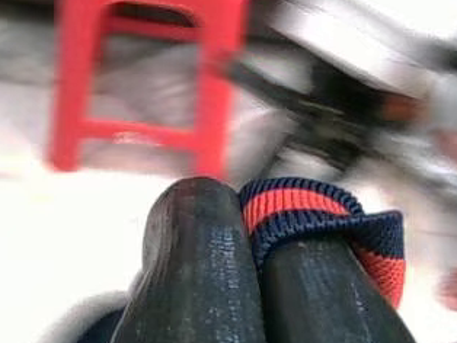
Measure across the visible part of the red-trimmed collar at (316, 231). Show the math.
Physical span ≈ 2.4 cm
Edge pixels: (241, 210), (403, 257)
Span in the image = √((403 - 241)² + (257 - 210)²) = 169 px
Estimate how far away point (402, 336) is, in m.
0.063
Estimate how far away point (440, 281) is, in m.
1.081
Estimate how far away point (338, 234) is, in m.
0.074
